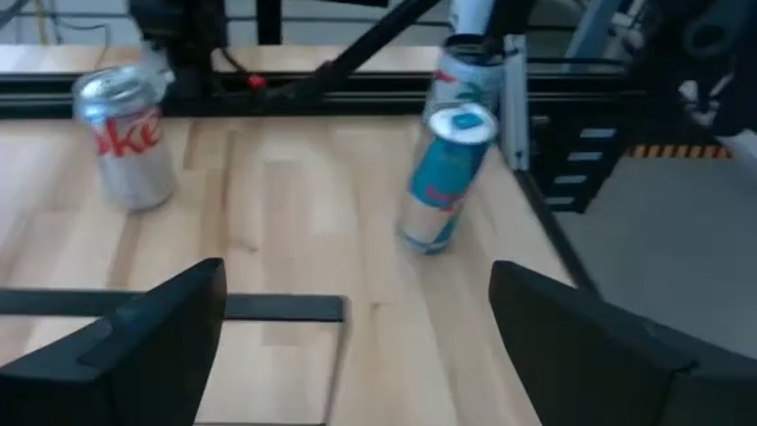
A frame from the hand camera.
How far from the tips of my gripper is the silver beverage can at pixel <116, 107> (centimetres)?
The gap is 30.9 centimetres.
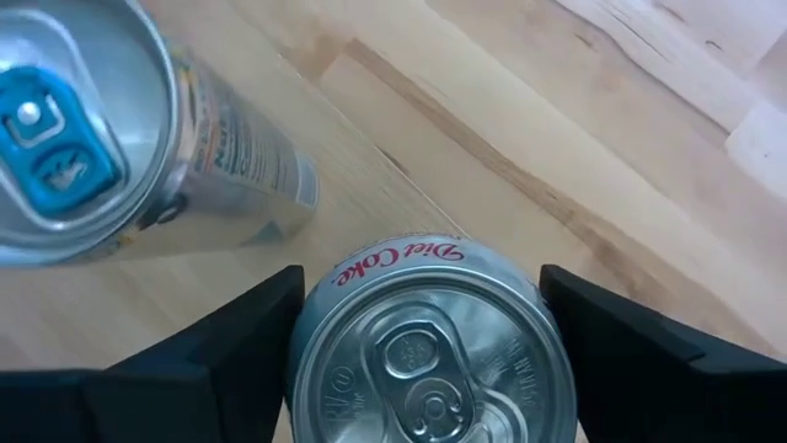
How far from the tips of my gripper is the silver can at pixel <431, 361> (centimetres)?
The gap is 3.1 centimetres.
